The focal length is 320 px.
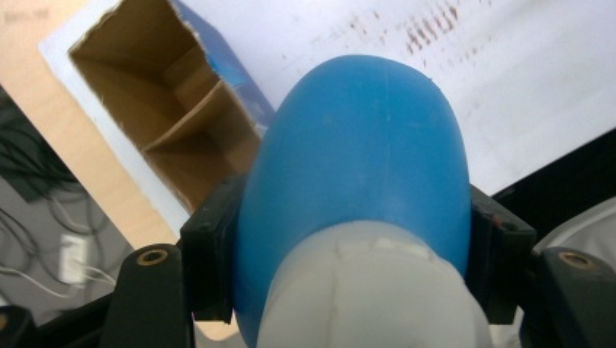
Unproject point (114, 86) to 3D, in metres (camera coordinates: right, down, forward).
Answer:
(-0.184, -0.083, 0.296)

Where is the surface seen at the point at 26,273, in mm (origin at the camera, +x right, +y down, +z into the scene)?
(-1215, 428, 1352)

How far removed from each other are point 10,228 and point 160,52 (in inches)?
57.77

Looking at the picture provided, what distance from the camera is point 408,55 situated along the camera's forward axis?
0.404 metres

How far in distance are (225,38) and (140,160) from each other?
215 millimetres

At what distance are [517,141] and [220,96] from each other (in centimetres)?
38.9

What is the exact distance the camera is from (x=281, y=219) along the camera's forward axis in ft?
0.228

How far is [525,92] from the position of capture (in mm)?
409

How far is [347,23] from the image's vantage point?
39.9 centimetres

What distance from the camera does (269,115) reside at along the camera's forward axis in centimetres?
36.2

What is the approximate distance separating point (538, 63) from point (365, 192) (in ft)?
1.517

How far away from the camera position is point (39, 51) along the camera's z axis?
43.2 centimetres

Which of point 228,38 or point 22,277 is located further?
point 22,277

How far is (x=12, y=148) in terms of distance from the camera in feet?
3.985

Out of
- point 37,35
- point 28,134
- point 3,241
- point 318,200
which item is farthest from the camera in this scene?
point 3,241

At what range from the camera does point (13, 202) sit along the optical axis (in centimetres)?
127.3

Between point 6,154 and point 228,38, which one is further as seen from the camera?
point 6,154
